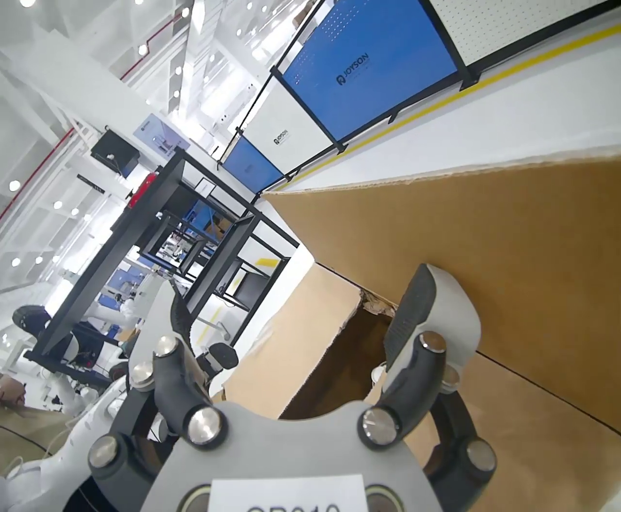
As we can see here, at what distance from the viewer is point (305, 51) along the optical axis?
81.68 inches

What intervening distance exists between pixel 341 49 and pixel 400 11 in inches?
22.27

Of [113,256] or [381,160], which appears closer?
[113,256]

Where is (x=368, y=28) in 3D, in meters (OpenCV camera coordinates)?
(0.542, -1.781, 1.668)

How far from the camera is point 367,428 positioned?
0.06 metres

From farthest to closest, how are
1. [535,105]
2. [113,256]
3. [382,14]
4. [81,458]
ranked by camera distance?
[382,14] > [535,105] > [113,256] > [81,458]

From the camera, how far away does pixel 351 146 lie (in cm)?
282.7

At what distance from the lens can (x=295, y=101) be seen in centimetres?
255.1

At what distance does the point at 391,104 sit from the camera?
7.020 ft

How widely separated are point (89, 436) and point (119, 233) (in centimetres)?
53.5

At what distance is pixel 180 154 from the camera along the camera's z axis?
75.7cm

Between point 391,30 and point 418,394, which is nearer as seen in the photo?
point 418,394

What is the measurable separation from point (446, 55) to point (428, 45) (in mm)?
147

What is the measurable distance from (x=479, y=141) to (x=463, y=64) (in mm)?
820

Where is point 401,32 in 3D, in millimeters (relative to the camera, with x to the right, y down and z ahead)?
(765, -1679, 1585)

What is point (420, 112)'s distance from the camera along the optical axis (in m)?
2.00

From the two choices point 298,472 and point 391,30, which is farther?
point 391,30

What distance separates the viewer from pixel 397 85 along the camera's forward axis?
195.4 centimetres

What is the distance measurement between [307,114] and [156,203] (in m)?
2.36

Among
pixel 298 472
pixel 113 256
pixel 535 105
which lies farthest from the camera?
pixel 535 105

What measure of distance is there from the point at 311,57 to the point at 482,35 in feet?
4.59

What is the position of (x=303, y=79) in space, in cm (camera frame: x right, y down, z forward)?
(5.0, -187.8, 237.5)

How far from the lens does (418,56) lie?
166.7 cm
